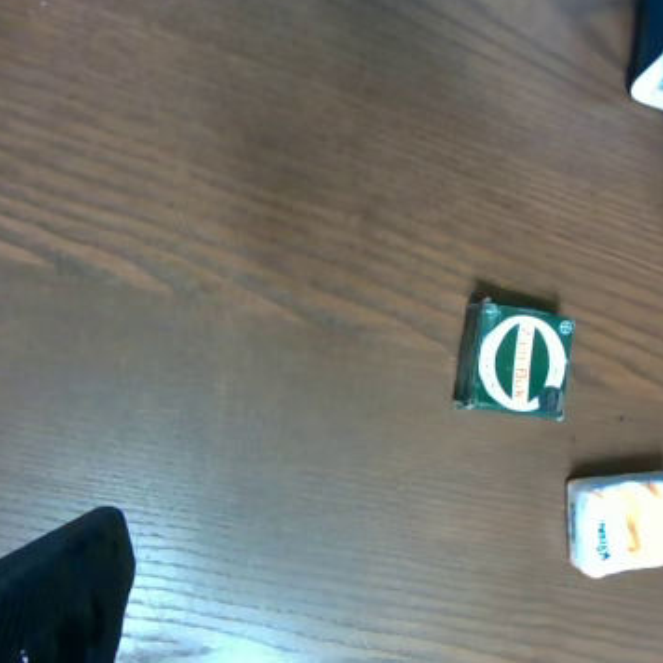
The dark green ointment box at <516, 339>, left of the hand or right of it?
right
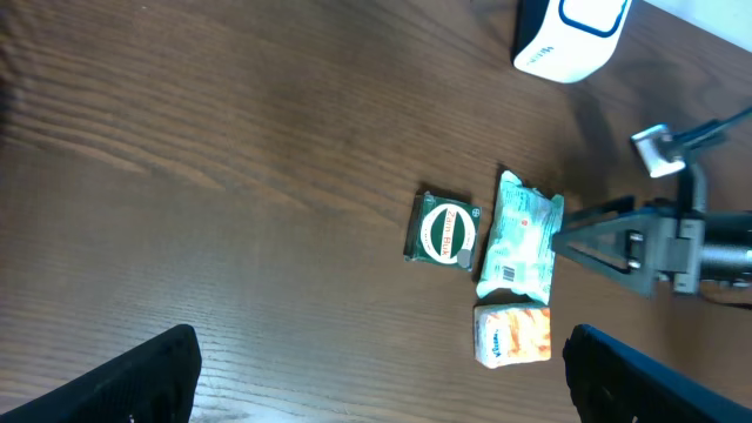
The teal pack at <518, 264>, left of the hand or right of it?
right
